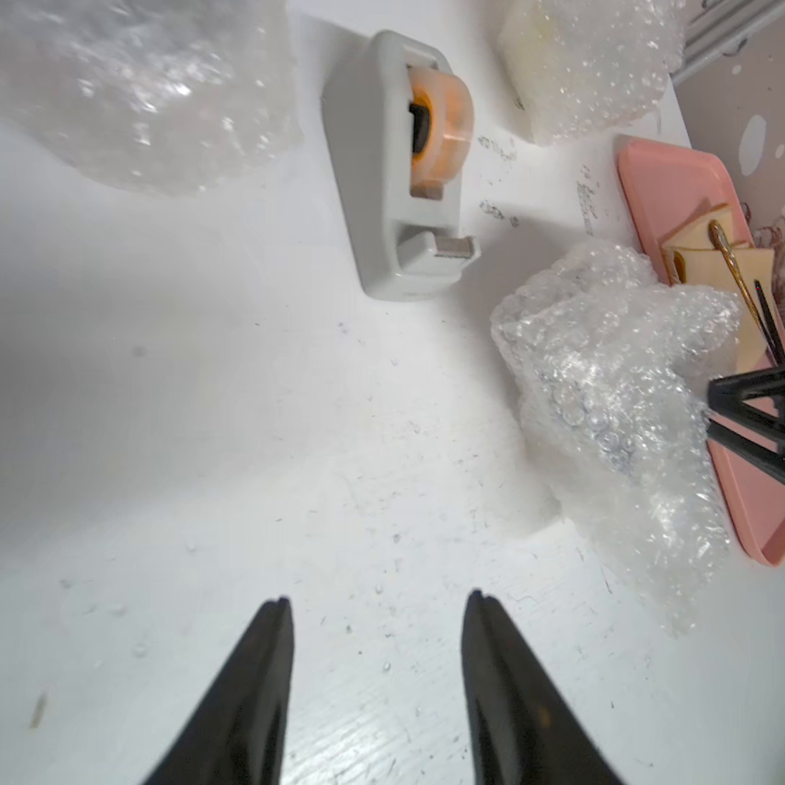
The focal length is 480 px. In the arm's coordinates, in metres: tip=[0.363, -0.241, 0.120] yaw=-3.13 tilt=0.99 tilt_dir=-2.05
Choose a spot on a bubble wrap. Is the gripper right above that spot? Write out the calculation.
Bubble wrap: pixel (593, 3)
Going straight down, the gripper lands at: (211, 583)
Error right in the image ≈ 0.182 m
Error up in the image ≈ 0.322 m
Image right, in the arm's axes = (cos(yaw), sin(yaw)) = (cos(-3.13), sin(-3.13)) = (-1.000, -0.012)
Image up, in the arm's axes = (-sin(yaw), cos(yaw)) = (0.012, -1.000)
Move = error right * image right + error up * image up = 0.182 * (-1.000, -0.012) + 0.322 * (0.012, -1.000) = (-0.178, -0.324) m
New position = tip + move = (0.363, -0.241) + (-0.178, -0.324) = (0.185, -0.565) m
Distance to move = sqrt((-0.178)^2 + (-0.324)^2) = 0.370 m
Lined up (within 0.02 m)? 0.370 >= 0.02, so no
